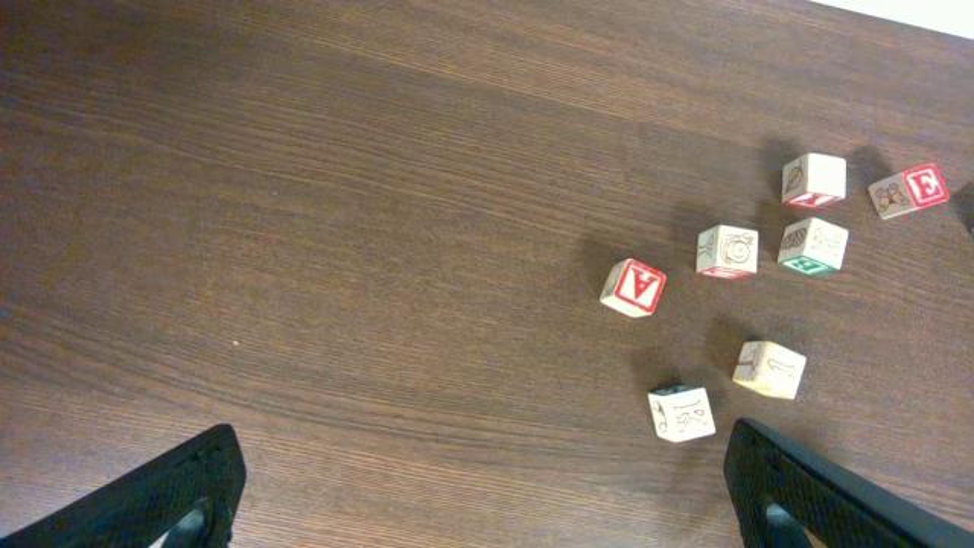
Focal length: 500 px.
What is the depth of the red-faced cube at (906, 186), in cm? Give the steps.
Actual size ≈ 3.1 cm
Endpoints: (902, 172), (915, 211)
Apparent size = √((915 − 902)² + (211 − 172)²) = 41 px
Distance = focal length × actual size / apparent size = 500 × 3.1 / 41 = 37.8 cm
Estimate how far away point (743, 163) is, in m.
0.394
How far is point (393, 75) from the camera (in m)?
0.379
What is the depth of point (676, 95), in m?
0.399
